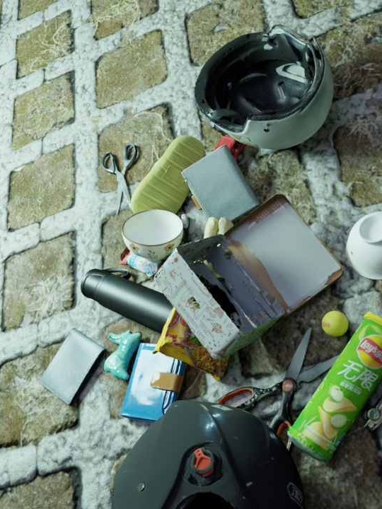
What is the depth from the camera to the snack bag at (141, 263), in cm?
123.1
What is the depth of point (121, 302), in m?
1.138
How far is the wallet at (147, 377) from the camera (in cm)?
109.5
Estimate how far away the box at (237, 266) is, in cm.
104.8
